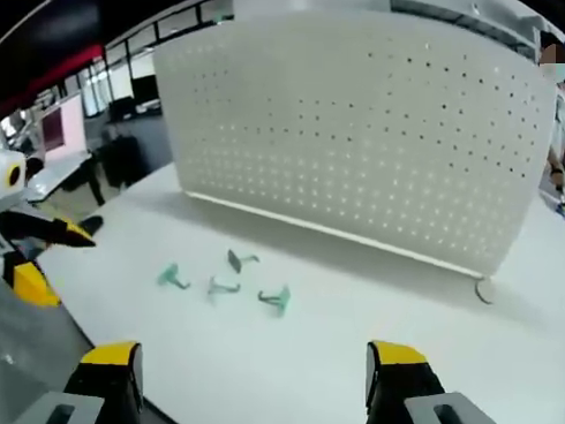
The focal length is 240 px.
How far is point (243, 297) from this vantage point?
327 millimetres

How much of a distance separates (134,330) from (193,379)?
12.0 centimetres

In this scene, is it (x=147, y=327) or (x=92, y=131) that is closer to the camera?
(x=147, y=327)

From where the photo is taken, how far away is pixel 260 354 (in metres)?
0.255

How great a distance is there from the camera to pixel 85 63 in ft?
1.434

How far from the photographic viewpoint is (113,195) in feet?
7.405

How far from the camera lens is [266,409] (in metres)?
0.196

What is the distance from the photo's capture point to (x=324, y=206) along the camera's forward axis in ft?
1.387

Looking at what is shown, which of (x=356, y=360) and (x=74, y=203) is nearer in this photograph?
(x=356, y=360)

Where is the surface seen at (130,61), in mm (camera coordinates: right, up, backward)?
(-2985, 3247, -3639)

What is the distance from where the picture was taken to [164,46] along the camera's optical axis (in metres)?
0.370

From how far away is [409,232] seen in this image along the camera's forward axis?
368mm

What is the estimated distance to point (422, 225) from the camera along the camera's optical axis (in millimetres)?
350

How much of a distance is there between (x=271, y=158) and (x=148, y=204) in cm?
35.2

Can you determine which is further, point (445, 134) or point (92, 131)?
point (92, 131)

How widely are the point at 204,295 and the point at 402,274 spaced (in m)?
0.313

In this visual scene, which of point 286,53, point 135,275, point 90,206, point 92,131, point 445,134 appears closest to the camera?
point 445,134

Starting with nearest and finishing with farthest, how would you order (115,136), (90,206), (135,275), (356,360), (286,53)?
(356,360), (286,53), (135,275), (90,206), (115,136)

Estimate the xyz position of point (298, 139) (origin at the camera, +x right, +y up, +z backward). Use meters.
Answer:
(0.026, 0.115, -0.378)

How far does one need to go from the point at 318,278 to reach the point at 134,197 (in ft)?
1.764

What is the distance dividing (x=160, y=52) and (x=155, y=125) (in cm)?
203.8

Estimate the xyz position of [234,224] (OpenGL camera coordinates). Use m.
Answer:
(-0.094, -0.024, -0.474)

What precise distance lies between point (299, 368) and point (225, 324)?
0.370 ft
